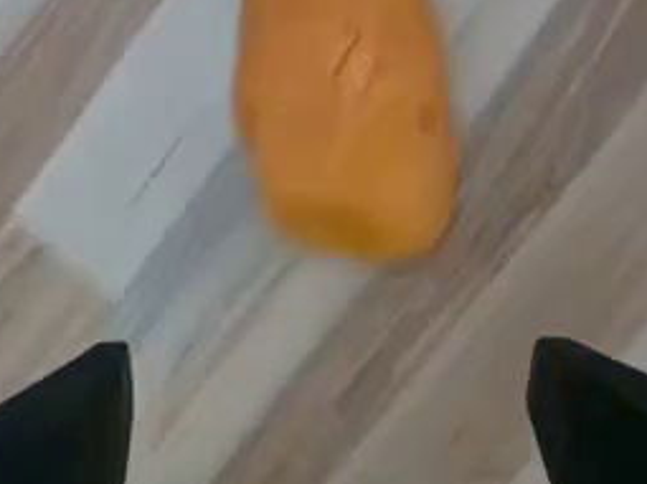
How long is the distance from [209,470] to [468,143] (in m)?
0.13

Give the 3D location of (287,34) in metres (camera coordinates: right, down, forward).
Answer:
(-0.009, -0.051, 0.202)

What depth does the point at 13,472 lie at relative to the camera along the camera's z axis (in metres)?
0.07

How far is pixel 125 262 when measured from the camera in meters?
0.26

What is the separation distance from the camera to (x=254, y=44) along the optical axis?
207 millimetres

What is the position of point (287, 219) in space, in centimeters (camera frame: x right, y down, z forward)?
(-1.0, -0.6, 21.4)

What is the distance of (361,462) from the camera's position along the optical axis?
0.26 m

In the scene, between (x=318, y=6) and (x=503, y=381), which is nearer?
(x=318, y=6)

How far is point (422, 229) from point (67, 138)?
0.388 feet

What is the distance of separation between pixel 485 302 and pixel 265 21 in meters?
0.11

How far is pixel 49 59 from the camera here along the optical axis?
0.25 m

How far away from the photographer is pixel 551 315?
0.26 metres

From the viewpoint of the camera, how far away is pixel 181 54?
0.25 metres

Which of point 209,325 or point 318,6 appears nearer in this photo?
point 318,6

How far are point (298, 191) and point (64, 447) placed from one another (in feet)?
0.44

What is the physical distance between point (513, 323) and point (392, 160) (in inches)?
3.16

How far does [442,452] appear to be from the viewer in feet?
0.85

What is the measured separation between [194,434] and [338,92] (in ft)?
0.41

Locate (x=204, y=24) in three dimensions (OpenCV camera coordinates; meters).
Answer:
(-0.037, -0.067, 0.251)

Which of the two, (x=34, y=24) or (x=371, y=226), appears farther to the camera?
(x=34, y=24)

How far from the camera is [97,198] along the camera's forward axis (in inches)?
10.09
